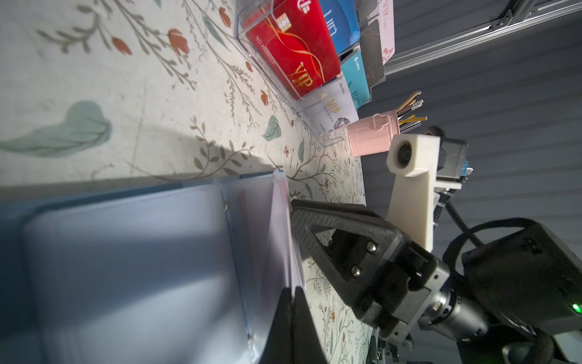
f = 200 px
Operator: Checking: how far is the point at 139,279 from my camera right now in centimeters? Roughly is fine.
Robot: Approximately 7 cm.
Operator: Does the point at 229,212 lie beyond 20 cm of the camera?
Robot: No.
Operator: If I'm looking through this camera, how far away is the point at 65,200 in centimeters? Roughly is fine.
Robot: Approximately 6 cm.
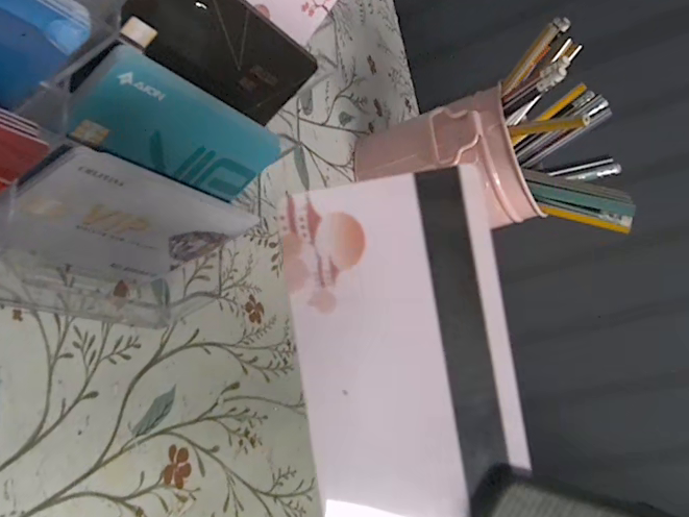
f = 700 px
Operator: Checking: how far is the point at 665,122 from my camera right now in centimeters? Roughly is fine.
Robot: Approximately 65 cm.
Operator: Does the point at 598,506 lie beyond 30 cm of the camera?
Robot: No.
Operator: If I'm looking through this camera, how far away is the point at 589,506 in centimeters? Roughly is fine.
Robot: Approximately 18 cm.
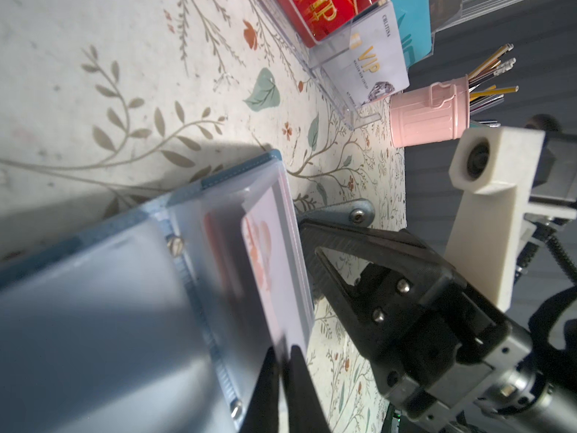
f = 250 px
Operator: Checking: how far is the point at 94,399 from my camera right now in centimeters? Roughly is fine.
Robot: Approximately 6 cm.
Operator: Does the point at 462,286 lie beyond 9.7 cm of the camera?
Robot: Yes.
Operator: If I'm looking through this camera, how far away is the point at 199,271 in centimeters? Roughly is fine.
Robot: Approximately 9 cm.
